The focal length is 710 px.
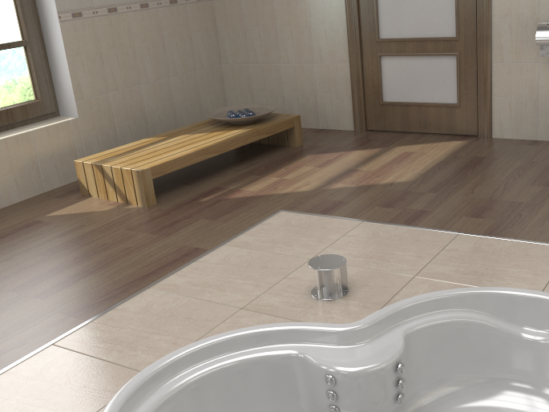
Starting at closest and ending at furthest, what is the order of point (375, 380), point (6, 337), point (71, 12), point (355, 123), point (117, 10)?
point (375, 380)
point (6, 337)
point (71, 12)
point (117, 10)
point (355, 123)

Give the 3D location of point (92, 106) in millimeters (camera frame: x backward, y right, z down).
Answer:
(-4861, -1214, -668)

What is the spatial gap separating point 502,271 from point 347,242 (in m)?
0.75

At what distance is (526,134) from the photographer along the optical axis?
4.60m

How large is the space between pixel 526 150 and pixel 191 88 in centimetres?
262

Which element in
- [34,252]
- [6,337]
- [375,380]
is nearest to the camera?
[375,380]

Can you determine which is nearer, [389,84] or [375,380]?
[375,380]

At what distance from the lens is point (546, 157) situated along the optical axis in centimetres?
419

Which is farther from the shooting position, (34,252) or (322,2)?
(322,2)

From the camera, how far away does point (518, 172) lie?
397 cm

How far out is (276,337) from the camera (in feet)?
8.32

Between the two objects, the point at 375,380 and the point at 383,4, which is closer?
the point at 375,380

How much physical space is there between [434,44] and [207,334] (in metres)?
3.01

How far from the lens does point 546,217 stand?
10.8 ft

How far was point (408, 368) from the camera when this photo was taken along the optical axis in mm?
2582

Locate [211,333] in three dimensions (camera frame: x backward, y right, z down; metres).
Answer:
(-2.59, -0.23, 0.46)

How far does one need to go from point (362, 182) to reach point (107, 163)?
1499 mm

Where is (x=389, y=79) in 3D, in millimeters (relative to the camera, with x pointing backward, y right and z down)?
(-5087, 831, -909)

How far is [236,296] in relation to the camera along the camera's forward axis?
2.85 metres

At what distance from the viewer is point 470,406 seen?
2.62 meters

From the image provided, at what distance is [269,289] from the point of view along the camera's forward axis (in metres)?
2.88

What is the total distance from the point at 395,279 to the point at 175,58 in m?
3.22

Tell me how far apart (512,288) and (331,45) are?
10.1 ft
